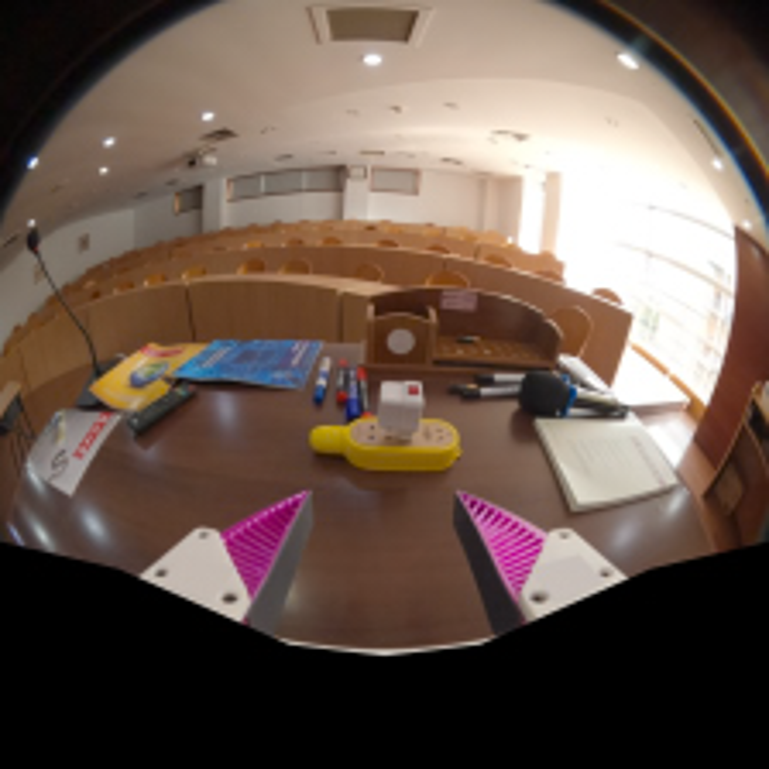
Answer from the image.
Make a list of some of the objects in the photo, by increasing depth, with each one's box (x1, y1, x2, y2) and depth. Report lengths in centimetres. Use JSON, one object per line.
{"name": "open notebook", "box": [536, 419, 680, 512], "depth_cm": 34.4}
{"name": "black remote control", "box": [127, 384, 196, 436], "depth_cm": 35.5}
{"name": "black microphone", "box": [518, 371, 628, 419], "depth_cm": 44.0}
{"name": "yellow book", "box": [89, 343, 206, 412], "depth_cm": 47.1}
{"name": "blue book", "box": [175, 340, 323, 388], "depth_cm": 55.7}
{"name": "wooden desk organizer", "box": [367, 288, 563, 371], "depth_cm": 62.2}
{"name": "wooden chair", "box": [549, 306, 594, 357], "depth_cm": 169.5}
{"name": "wooden chair", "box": [426, 271, 470, 288], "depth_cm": 235.6}
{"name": "wooden chair", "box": [354, 264, 384, 282], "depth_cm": 238.3}
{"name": "wooden chair", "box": [278, 257, 312, 275], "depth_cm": 268.5}
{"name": "wooden chair", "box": [237, 257, 268, 275], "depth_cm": 283.0}
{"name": "wooden chair", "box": [182, 264, 206, 282], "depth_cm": 296.8}

